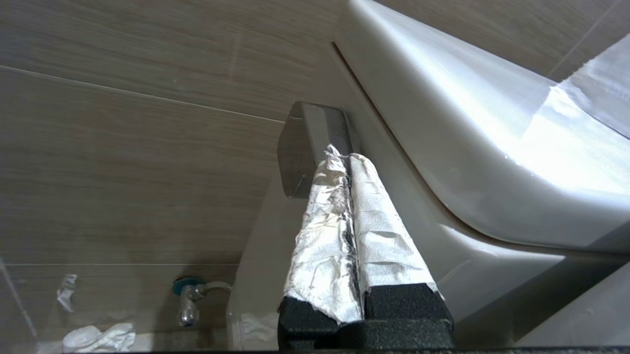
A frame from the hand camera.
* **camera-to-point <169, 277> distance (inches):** 21.5
